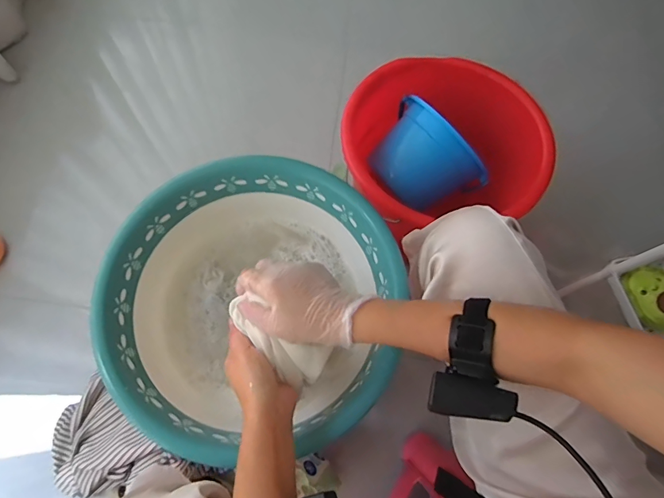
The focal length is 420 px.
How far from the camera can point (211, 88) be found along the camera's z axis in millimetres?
2250

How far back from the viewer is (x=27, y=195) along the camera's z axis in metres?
1.192

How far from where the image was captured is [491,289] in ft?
1.411

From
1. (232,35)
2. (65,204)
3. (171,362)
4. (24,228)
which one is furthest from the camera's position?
(232,35)

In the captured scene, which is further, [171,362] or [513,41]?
[513,41]

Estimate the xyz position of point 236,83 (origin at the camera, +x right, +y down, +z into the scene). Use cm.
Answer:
(-53.0, -91.6, 231.2)

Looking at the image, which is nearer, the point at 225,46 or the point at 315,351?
the point at 315,351

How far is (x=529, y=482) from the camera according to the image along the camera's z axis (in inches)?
17.52

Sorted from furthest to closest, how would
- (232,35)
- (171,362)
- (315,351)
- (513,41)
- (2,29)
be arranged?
(232,35) → (513,41) → (2,29) → (171,362) → (315,351)

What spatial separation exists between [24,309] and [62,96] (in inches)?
27.35

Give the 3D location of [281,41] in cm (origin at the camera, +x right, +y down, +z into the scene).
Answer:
(-26.8, -108.1, 217.9)

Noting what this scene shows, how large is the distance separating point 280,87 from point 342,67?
364 millimetres

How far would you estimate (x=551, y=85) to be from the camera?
58.38 inches

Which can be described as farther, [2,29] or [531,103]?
[2,29]

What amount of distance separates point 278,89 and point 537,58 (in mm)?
1345

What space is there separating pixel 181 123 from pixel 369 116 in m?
1.661

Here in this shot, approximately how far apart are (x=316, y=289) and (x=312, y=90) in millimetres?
2099

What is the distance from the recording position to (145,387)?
0.493m

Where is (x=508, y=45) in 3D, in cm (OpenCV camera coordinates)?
(61.3, -71.2, 150.0)

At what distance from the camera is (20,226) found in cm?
117.3

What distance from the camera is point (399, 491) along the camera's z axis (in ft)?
2.379

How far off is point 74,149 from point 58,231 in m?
0.283

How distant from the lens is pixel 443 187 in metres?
0.759
